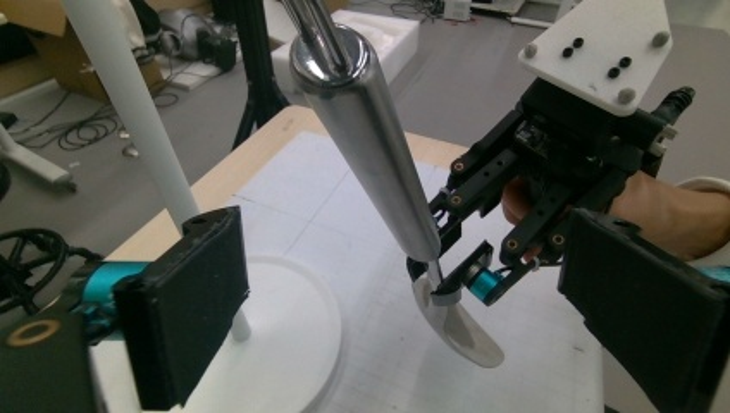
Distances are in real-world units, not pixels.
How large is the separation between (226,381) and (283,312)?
0.086 meters

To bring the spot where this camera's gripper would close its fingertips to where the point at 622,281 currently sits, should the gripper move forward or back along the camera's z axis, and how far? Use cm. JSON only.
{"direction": "back", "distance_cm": 3.9}

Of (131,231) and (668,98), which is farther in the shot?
(131,231)

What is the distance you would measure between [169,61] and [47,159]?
3.177 ft

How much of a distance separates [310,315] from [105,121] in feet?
6.487

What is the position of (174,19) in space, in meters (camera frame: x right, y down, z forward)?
(-1.111, -1.091, 2.163)

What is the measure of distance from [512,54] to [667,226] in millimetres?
2846

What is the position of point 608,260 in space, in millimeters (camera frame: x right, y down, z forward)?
(51, 11, 78)

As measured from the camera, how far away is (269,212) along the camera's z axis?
534mm

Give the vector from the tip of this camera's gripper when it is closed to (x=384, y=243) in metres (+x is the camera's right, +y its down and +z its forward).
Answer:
(0.016, 0.041, 0.384)

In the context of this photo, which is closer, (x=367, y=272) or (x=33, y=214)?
(x=367, y=272)

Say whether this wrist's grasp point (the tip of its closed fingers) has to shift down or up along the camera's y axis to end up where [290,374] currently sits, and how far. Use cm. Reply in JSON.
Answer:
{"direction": "down", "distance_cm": 15.4}

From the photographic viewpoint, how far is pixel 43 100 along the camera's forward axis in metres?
1.974

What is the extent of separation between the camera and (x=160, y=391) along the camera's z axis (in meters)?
0.065

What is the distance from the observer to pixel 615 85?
0.155 meters

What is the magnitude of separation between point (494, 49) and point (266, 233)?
2791 mm

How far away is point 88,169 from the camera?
5.178 feet

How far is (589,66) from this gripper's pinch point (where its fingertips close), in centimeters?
12.1

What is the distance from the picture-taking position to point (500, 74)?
2427mm

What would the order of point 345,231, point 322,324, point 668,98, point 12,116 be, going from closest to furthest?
point 668,98
point 322,324
point 345,231
point 12,116

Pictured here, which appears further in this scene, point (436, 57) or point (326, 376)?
point (436, 57)

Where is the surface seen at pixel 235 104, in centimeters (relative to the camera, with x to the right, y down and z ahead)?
(-70.2, -55.3, 201.0)

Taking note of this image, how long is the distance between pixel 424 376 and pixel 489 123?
5.951ft

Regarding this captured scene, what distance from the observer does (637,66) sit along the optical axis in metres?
0.155

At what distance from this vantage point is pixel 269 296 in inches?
16.58

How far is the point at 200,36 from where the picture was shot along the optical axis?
2.226 meters

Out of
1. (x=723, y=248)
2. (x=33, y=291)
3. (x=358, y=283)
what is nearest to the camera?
(x=723, y=248)
